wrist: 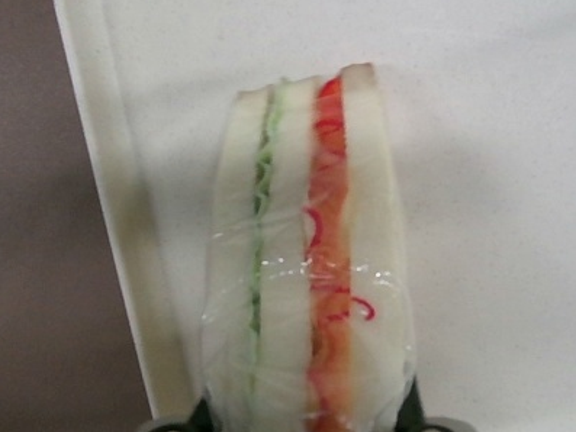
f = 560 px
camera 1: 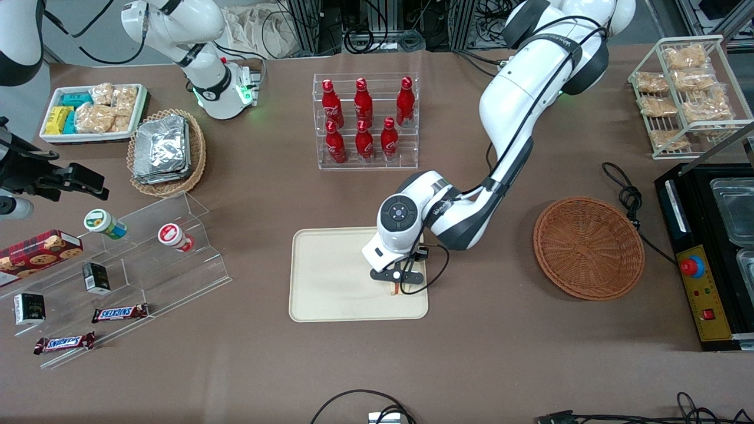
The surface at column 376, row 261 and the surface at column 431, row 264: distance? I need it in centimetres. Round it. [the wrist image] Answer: 7 centimetres.
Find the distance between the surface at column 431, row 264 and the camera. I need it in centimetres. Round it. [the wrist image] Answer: 20 centimetres.
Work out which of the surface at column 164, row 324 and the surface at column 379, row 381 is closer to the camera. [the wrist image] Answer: The surface at column 379, row 381.
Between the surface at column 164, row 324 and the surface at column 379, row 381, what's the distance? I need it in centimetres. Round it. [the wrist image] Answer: 11 centimetres.
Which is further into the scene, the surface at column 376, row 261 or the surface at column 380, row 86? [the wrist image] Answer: The surface at column 380, row 86.
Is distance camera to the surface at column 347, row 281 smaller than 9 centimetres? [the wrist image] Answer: No.
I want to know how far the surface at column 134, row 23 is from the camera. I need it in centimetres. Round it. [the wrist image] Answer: 20 centimetres.
